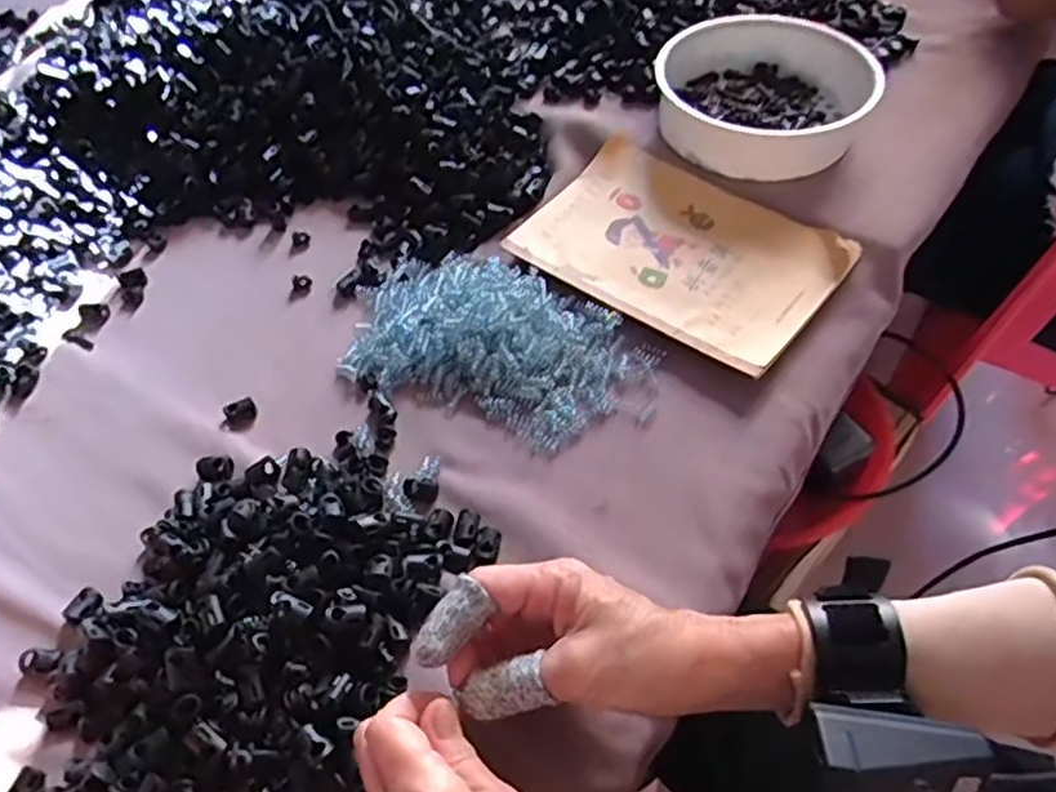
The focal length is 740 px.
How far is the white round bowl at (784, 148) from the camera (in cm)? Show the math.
Edge pixels: (656, 85), (886, 85)
Real size: about 18.5 cm
Apparent size = 886 - 656 = 230 px
Depth = focal length * real size / apparent size = 740 * 18.5 / 230 = 59.5 cm
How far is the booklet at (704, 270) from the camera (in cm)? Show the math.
Edge pixels: (561, 190), (814, 316)
Real size: about 20.2 cm
Apparent size = sqrt((814 - 561)^2 + (316 - 190)^2) = 283 px
Depth = focal length * real size / apparent size = 740 * 20.2 / 283 = 52.8 cm
